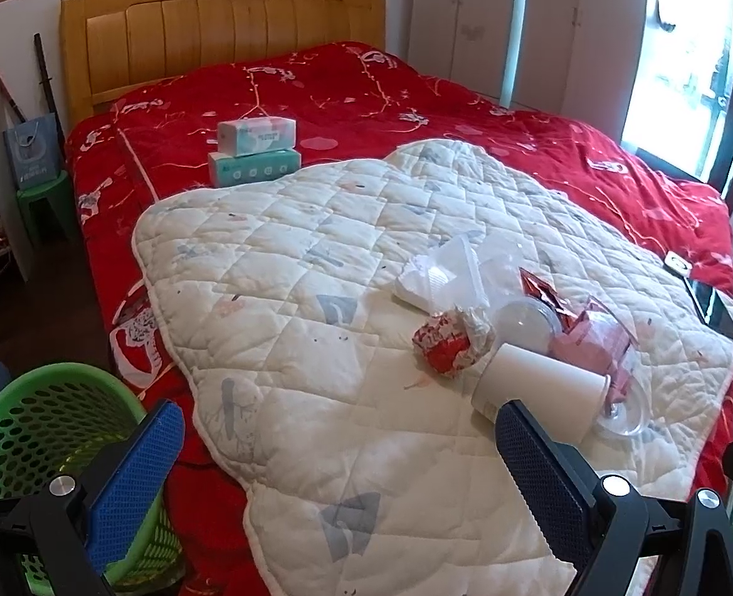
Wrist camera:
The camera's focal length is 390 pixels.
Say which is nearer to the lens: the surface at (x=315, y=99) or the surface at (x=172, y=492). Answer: the surface at (x=172, y=492)
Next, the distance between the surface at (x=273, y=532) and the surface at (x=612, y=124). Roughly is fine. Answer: around 2109 mm
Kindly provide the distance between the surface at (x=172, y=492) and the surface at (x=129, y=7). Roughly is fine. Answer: around 1807 mm
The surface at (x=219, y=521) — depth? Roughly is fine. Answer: around 247 mm
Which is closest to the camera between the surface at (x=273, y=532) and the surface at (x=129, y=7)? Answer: the surface at (x=273, y=532)
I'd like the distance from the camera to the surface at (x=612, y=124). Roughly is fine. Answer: around 1518 mm
